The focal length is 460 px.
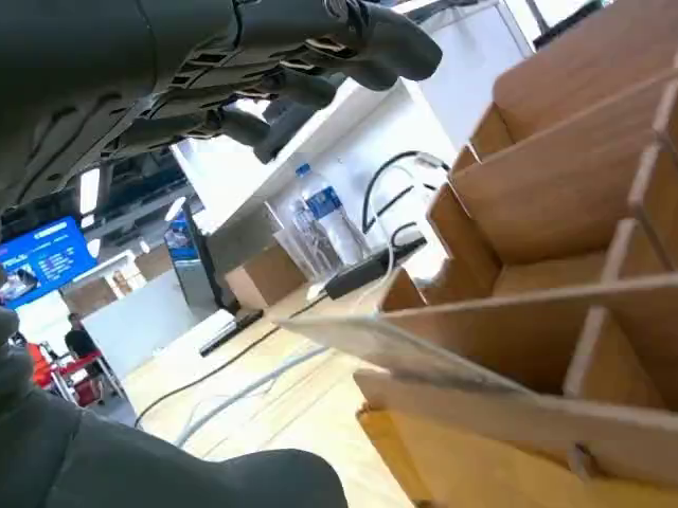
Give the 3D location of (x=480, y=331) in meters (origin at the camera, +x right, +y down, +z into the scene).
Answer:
(0.044, 0.024, 0.141)

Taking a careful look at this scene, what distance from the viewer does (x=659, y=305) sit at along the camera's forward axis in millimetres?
99

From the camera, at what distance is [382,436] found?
177 millimetres

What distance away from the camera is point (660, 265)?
0.11 metres

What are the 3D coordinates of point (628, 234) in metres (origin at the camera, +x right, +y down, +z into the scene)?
(0.070, -0.005, 0.110)

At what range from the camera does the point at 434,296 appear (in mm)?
200

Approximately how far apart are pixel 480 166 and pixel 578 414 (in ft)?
0.40

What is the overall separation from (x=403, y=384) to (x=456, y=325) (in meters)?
0.03

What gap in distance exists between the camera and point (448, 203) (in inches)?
8.17

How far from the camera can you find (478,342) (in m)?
0.14

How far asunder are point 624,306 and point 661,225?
1.08 inches

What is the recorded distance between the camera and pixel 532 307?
12.1cm

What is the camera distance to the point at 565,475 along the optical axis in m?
0.10

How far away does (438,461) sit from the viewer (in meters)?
0.16

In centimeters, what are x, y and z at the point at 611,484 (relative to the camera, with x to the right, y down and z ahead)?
(5.6, 4.8, 9.4)

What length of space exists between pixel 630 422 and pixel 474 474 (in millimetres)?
72
